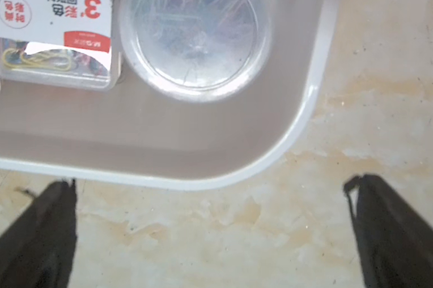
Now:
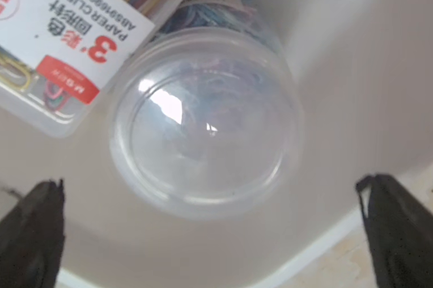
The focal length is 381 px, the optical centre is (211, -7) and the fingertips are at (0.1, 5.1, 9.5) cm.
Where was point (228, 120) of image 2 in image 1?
[207, 9]
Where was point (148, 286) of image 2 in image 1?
[232, 158]
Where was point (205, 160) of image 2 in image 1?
[212, 49]
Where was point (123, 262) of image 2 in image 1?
[207, 156]
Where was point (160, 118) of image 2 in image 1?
[160, 35]
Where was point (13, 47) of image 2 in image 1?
[43, 39]
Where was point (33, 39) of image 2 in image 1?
[51, 26]
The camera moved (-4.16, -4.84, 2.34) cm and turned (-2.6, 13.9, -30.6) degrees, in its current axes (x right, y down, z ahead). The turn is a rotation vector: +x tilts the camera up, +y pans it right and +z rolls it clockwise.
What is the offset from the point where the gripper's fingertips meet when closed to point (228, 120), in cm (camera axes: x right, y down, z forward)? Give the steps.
Same point in image 1: (207, 9)
Lens distortion: small
Corrected for the turn = (207, 9) rotated by (2.6, -13.9, 30.6) degrees = (114, -36)
Disparity in y = -36 - 120 = -156 px
Pixels from centre = -36 - (-7) = -29 px
Depth = (focal length * move down - pixels from centre * move ahead) / disparity = (381 * (-4.84) - (-29) * 2.34) / (-156) = (-1844.04 - (-67.86)) / (-156) = -1776.18 / (-156) = 11.4 cm
Right of the camera ≈ 0.5 cm
Down from the camera ≈ 3.5 cm
Offset = (right, down, depth) - fingertips = (0.5, 3.5, 11.4) - (0.1, 5.1, 9.5) = (0.4, -1.6, 1.9) cm
If I closed now, would that point be between the fingertips? no
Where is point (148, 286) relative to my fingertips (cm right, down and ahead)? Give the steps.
Same point in image 1: (232, 158)
Lens distortion: small
Corrected for the turn = (232, 158) rotated by (2.6, -13.9, 30.6) degrees = (58, 108)
Disparity in y = 108 - 286 = -178 px
Pixels from centre = 108 - (-7) = 115 px
Depth = (focal length * move down - pixels from centre * move ahead) / disparity = (381 * (-4.84) - 115 * 2.34) / (-178) = (-1844.04 - 269.1) / (-178) = -2113.14 / (-178) = 11.9 cm
Right of the camera ≈ -2.0 cm
Down from the camera ≈ 8.5 cm
Offset = (right, down, depth) - fingertips = (-2.0, 8.5, 11.9) - (0.1, 5.1, 9.5) = (-2.1, 3.4, 2.4) cm
If I closed now, would that point be between the fingertips? no
